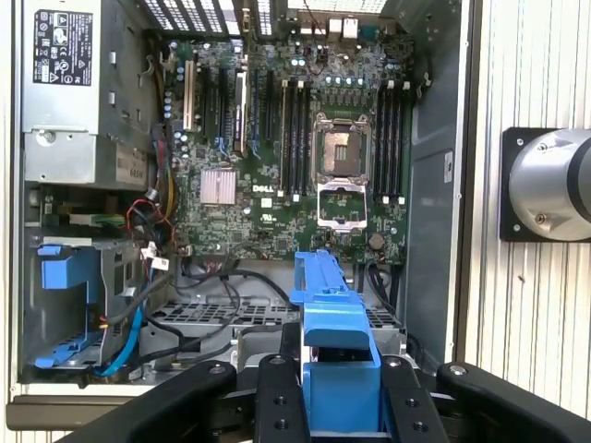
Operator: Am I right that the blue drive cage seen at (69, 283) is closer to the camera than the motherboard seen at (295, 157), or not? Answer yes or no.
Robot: Yes
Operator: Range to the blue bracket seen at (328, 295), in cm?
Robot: 13.9
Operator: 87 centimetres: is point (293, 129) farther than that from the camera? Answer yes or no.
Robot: No
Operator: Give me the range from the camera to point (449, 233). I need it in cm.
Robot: 35.5
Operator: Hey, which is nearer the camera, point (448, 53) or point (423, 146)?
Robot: point (448, 53)
